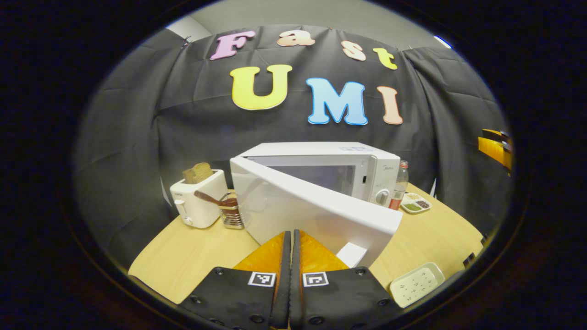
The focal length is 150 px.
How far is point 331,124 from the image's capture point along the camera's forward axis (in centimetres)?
76.5

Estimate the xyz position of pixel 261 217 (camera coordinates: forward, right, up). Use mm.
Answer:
(248, -62, -103)

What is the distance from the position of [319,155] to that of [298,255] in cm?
27.5

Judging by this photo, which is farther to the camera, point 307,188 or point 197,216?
point 197,216

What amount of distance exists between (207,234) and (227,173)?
17.73 inches

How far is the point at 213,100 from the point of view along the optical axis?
0.636 metres

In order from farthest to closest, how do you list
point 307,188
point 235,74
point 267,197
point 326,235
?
point 235,74 → point 267,197 → point 307,188 → point 326,235

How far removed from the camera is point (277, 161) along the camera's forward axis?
338 millimetres

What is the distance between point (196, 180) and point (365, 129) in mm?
896

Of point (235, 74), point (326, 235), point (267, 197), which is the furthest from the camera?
point (235, 74)

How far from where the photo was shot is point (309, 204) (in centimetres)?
14.5

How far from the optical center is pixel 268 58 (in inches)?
24.67

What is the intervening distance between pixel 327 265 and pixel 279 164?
0.930 ft

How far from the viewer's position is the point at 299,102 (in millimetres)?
723

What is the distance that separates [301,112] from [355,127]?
1.071 ft

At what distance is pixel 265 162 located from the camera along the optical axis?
333 millimetres

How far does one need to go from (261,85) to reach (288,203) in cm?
78.4

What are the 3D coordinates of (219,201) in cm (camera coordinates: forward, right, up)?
(40.9, -24.2, -12.3)

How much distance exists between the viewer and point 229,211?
41.9cm

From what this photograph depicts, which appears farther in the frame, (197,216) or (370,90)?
(370,90)

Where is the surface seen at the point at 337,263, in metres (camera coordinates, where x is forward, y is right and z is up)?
(0.077, 0.029, -0.075)

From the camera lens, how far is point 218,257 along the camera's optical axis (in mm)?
287

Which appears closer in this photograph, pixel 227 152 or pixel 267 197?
pixel 267 197
